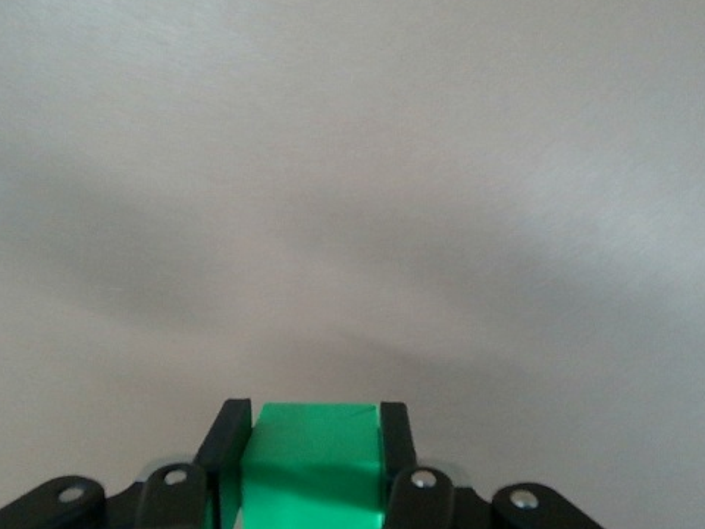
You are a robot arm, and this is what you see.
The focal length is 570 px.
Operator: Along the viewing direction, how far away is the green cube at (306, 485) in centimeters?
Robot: About 13.9 cm from the camera.
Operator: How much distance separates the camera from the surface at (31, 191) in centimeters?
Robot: 25.4 cm, roughly.
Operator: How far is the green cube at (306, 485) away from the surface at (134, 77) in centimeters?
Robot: ~19.0 cm
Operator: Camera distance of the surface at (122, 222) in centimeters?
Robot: About 25.9 cm from the camera.
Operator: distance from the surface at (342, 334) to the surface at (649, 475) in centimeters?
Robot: My estimate is 18.4 cm.
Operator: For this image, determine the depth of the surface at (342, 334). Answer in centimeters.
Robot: Roughly 27.8 cm from the viewpoint.
